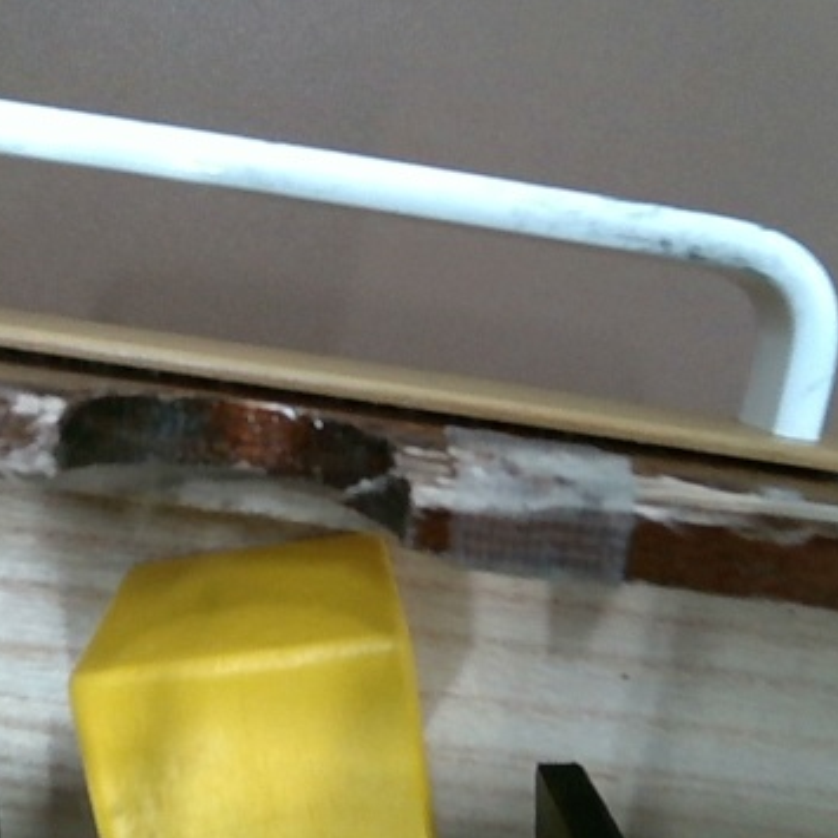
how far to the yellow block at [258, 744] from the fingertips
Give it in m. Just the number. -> 0.041
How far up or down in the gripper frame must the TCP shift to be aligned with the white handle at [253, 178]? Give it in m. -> up by 0.101
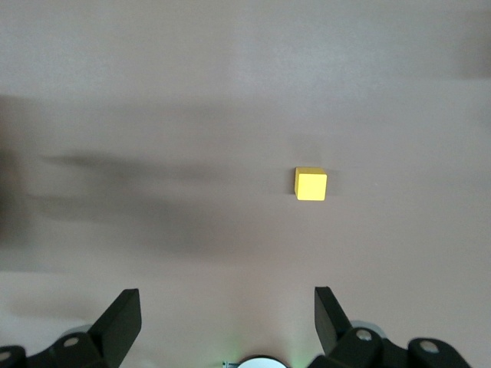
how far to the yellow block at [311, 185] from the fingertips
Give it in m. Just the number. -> 0.392
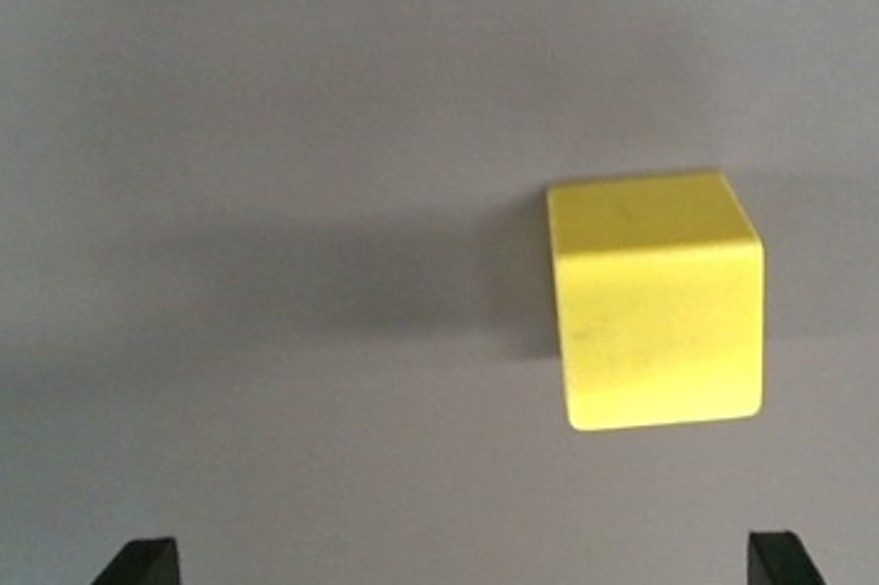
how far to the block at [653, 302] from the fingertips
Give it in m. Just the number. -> 0.074
